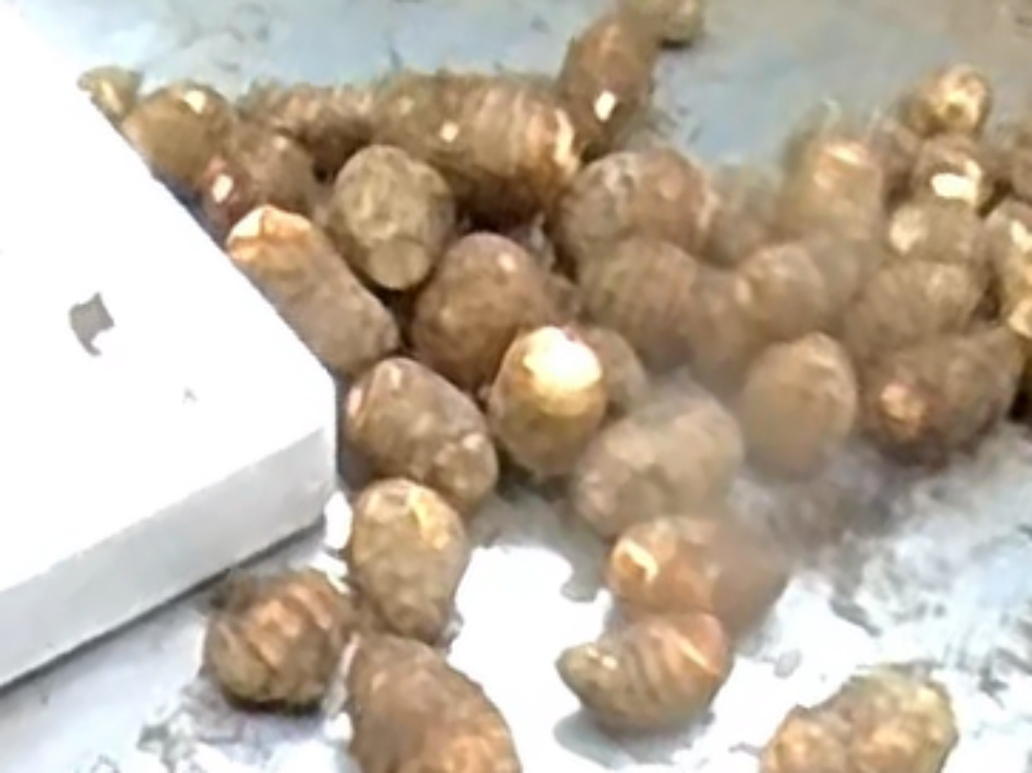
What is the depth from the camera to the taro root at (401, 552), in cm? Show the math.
Opposite edges: (408, 479), (408, 638)
Real size across the line of sight ≈ 5.9 cm
Apparent size = 638 - 479 = 159 px
Focal length ≈ 1830 px
Depth = focal length * real size / apparent size = 1830 * 5.9 / 159 = 67.9 cm
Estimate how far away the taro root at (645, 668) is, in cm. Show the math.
Opposite edges: (558, 671), (731, 671)
Real size across the line of sight ≈ 6.1 cm
Apparent size = 731 - 558 = 173 px
Depth = focal length * real size / apparent size = 1830 * 6.1 / 173 = 64.5 cm
